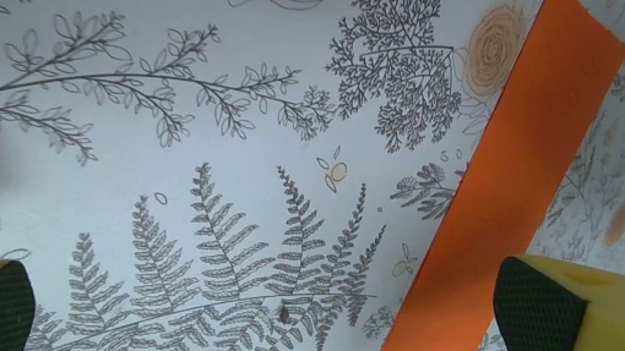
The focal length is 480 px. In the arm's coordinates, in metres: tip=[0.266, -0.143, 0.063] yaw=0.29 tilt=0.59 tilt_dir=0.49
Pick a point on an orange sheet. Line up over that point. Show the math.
Orange sheet: at (571, 56)
Spot straight below the gripper: (160, 178)
Error right in the image ≈ 0.221 m
Error up in the image ≈ 0.004 m
Image right, in the arm's axes = (cos(yaw), sin(yaw)) = (cos(0.29), sin(0.29)) = (0.958, 0.286)
Image up, in the arm's axes = (-sin(yaw), cos(yaw)) = (-0.286, 0.958)
Move = error right × image right + error up × image up = 0.221 × (0.958, 0.286) + 0.004 × (-0.286, 0.958) = (0.211, 0.067) m
Goal = tip + move = (0.266, -0.143) + (0.211, 0.067) = (0.477, -0.076) m
Length of the move = √(0.211² + 0.067²) = 0.221 m
Lined up before the move (within 0.02 m)? 0.221 ≥ 0.02, so no
